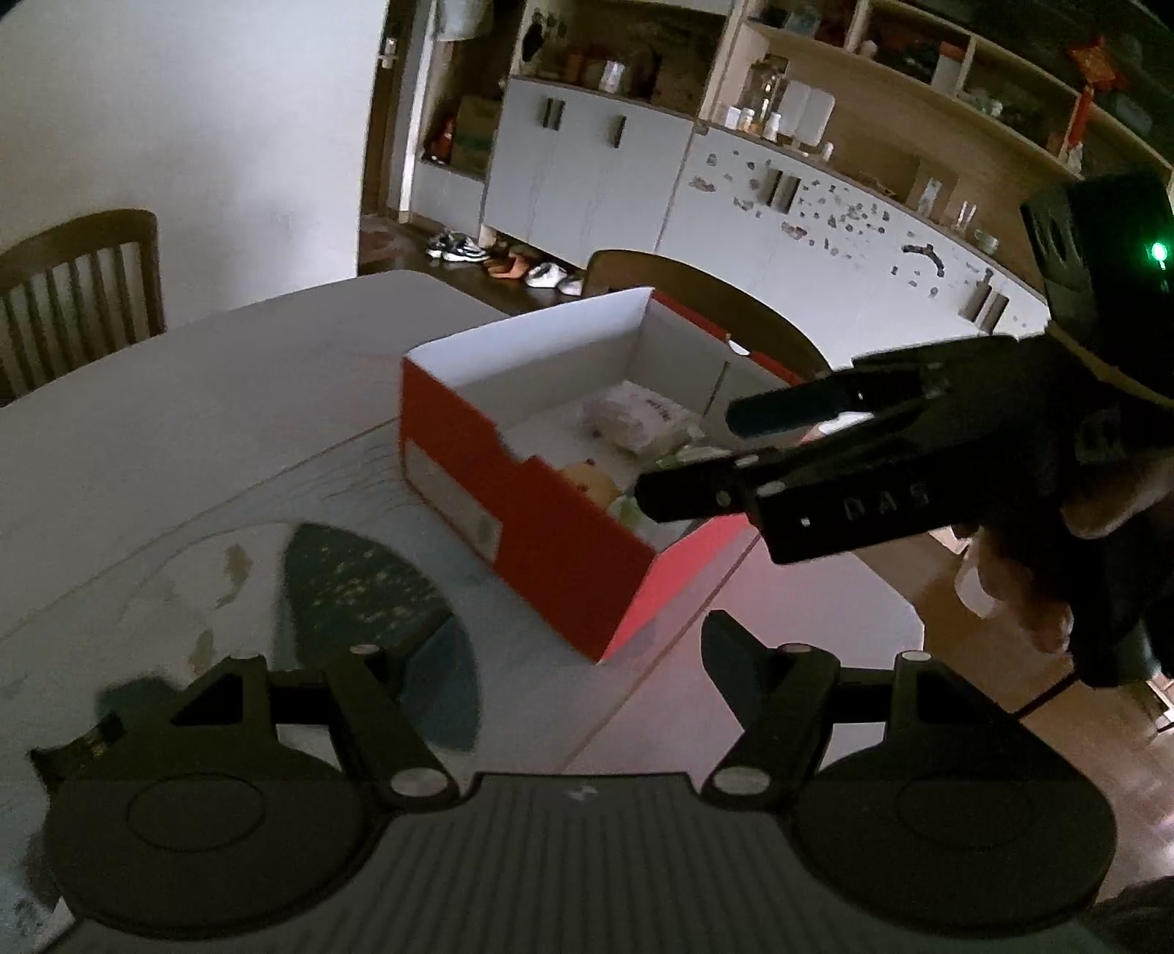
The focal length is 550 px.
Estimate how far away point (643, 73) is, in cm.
188.3
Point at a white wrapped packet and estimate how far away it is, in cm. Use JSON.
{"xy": [635, 419], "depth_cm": 44.1}
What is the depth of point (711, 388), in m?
0.506
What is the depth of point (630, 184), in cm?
195.1
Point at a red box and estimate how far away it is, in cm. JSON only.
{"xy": [558, 536], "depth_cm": 30.0}
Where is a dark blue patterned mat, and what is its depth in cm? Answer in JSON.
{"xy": [353, 588], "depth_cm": 32.5}
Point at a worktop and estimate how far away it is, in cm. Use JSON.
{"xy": [184, 441], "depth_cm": 37.0}
